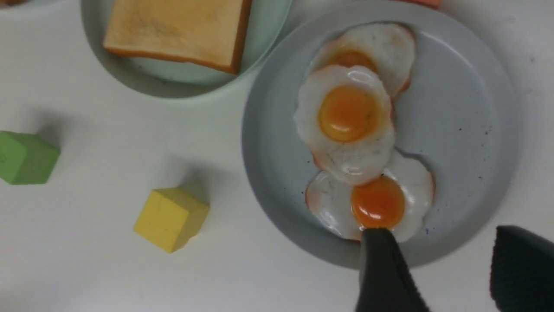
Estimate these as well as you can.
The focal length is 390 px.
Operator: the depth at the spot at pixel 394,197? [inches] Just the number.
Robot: 10.7
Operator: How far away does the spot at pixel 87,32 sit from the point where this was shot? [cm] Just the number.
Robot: 32.3
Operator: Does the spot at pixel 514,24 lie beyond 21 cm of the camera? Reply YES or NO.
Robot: YES
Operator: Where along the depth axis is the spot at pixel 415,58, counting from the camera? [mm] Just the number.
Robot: 280
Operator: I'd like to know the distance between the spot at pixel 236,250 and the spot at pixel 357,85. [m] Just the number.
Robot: 0.155
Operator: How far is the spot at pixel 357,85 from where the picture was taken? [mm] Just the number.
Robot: 272
